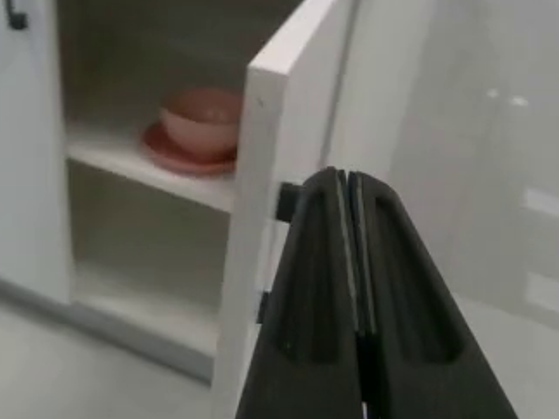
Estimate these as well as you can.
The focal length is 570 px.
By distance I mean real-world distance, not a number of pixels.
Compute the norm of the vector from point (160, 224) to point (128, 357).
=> around 31.2 centimetres
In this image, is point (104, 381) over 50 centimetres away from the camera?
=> yes
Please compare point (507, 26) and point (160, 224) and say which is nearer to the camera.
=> point (507, 26)
